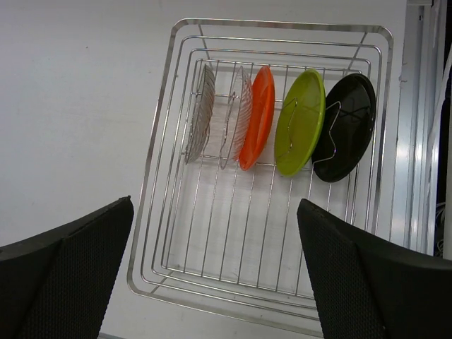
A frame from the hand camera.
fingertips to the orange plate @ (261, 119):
211 millimeters.
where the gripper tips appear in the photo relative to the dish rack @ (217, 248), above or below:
Above.
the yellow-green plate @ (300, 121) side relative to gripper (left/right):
Right.
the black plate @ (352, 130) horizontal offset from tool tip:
Right by 163 millimeters.
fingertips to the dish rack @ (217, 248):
336 millimeters.
